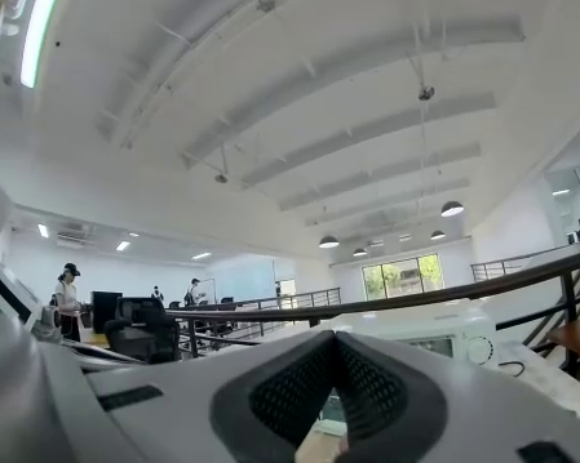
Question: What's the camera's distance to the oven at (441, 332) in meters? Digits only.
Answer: 0.25

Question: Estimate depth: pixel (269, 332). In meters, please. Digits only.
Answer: 4.40

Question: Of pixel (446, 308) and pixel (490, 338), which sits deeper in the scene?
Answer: pixel (446, 308)

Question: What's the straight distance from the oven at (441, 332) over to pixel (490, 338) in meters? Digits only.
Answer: 0.09

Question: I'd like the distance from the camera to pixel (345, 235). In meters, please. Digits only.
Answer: 6.72

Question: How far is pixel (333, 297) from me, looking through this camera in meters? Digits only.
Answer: 6.77

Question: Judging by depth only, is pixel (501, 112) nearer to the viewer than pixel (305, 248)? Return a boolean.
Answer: true

